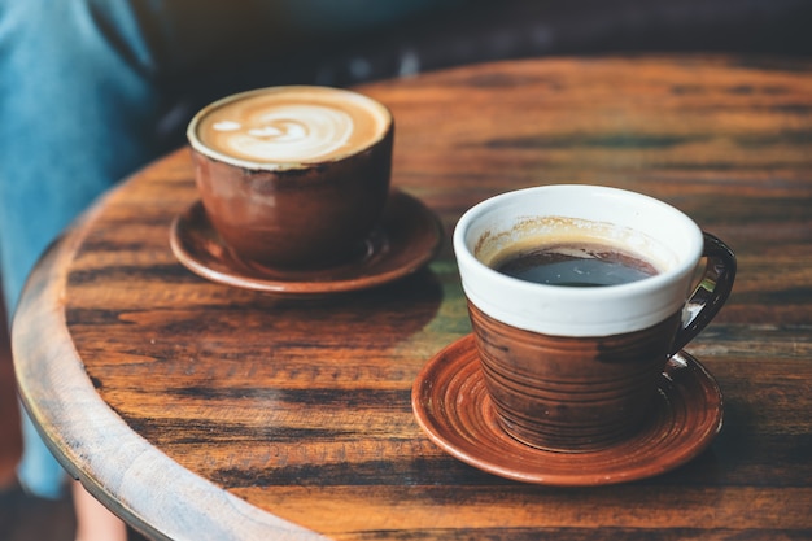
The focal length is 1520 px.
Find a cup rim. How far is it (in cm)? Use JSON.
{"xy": [570, 293], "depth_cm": 56.9}
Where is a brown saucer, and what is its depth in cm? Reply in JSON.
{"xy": [505, 457], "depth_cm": 60.8}
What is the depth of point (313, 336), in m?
0.73
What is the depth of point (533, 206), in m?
0.65
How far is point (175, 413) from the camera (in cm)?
66.7
